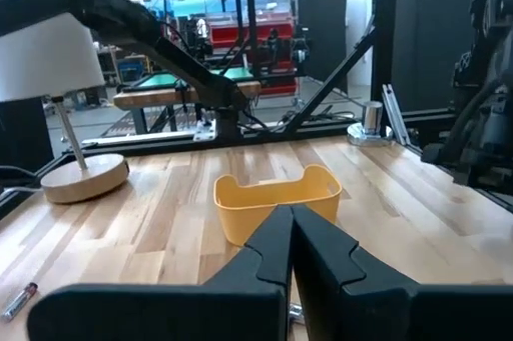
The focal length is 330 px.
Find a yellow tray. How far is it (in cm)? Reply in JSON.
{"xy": [243, 214], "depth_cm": 37.3}
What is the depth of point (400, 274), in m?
0.062
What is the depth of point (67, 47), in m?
0.478
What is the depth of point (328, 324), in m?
0.068
